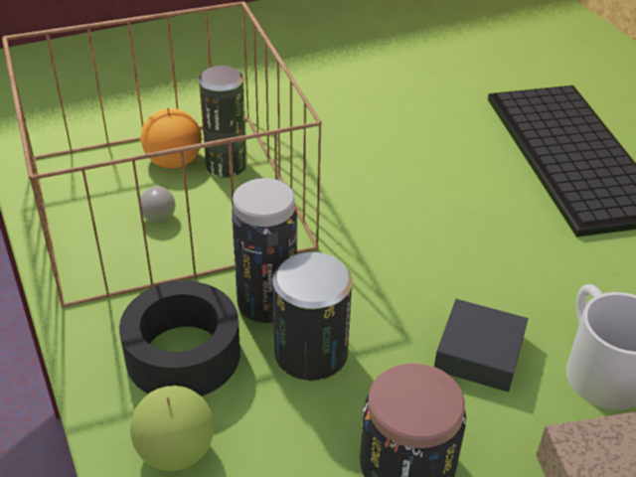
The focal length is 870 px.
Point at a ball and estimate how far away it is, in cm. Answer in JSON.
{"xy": [158, 205], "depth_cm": 100.2}
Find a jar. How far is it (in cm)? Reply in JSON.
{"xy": [261, 242], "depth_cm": 83.3}
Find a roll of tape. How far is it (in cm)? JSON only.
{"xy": [178, 313], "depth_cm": 89.4}
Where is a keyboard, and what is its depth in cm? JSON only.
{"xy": [572, 157], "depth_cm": 111.6}
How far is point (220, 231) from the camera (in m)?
1.02
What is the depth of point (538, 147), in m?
1.14
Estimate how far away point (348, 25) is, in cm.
140.5
